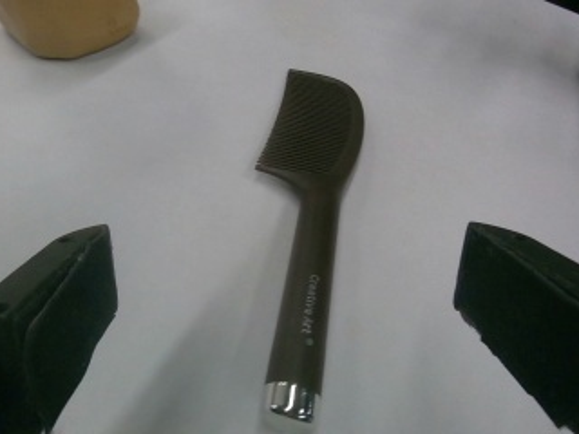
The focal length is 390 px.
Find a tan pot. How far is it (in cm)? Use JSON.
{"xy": [64, 29], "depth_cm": 21.7}
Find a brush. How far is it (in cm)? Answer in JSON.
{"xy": [308, 156], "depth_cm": 21.0}
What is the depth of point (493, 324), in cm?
8.3
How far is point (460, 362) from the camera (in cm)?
16.0
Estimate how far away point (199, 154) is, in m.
0.206
